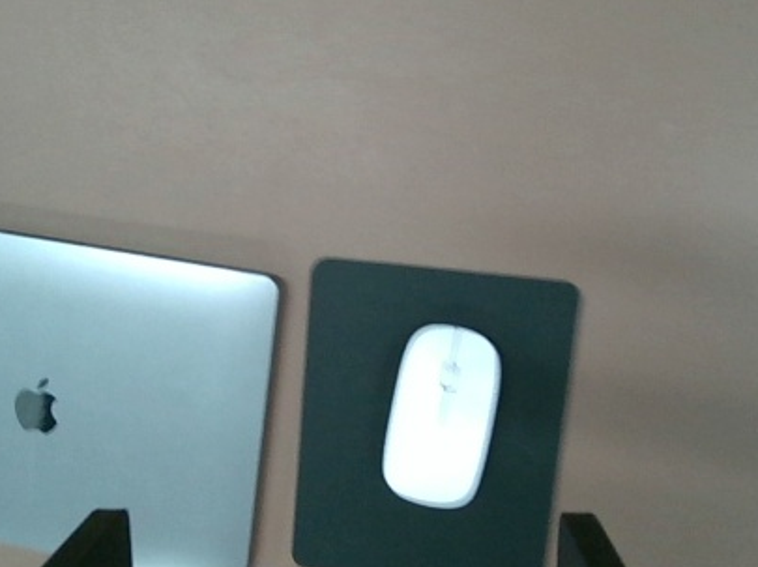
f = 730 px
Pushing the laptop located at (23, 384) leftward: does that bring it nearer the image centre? No
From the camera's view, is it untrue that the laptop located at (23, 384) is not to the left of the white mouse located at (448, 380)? Yes
